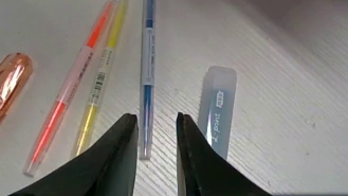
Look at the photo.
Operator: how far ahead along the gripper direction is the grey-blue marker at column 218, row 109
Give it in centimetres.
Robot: 9.8cm
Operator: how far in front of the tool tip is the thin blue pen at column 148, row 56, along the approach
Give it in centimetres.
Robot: 13.4cm
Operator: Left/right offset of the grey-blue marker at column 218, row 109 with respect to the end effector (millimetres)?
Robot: right by 39mm
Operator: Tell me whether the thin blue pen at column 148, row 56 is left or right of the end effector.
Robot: left
